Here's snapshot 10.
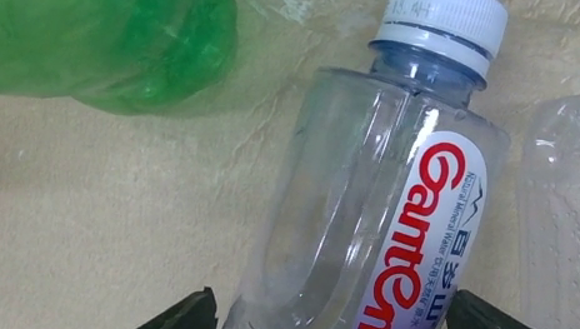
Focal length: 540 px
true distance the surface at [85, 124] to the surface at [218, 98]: 4.6 centimeters
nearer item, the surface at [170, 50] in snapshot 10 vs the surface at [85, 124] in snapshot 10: the surface at [170, 50] in snapshot 10
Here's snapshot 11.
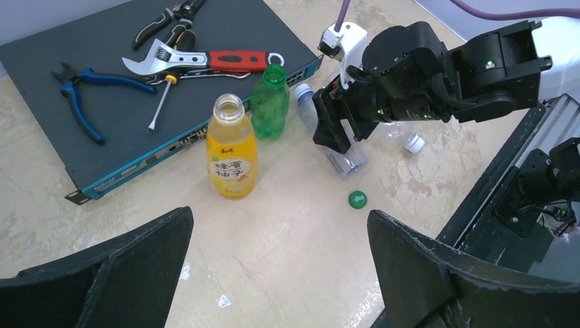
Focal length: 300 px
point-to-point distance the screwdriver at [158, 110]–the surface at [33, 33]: 25.9 centimeters
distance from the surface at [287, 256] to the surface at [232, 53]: 34.2 centimeters
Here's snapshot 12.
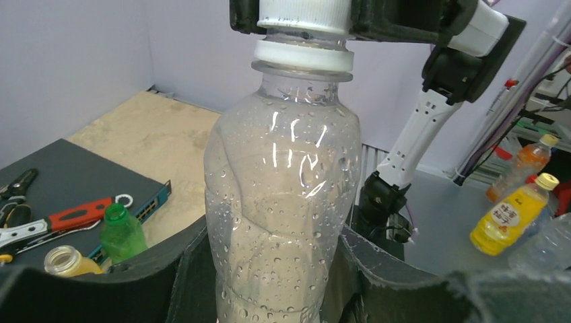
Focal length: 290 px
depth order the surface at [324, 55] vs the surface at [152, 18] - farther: the surface at [152, 18]
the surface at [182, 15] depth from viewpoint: 82.6 centimeters
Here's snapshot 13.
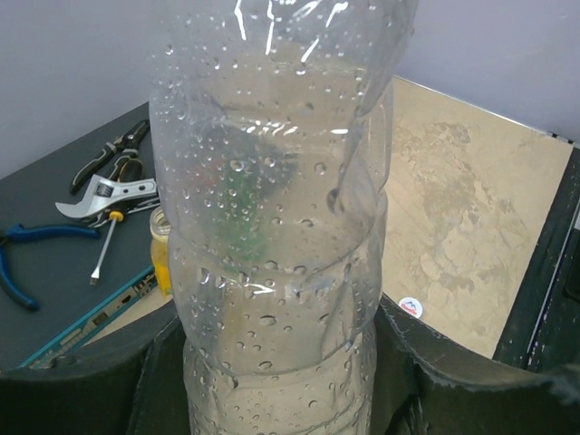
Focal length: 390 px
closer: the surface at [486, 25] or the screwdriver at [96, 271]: the screwdriver at [96, 271]
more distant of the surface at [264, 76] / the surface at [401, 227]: the surface at [401, 227]
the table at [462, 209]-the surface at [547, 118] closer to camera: the table at [462, 209]
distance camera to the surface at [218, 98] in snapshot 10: 18.2 centimeters
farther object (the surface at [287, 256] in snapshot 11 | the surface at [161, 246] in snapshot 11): the surface at [287, 256] in snapshot 11
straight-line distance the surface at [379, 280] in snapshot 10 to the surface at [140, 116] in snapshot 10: 10.3 centimeters
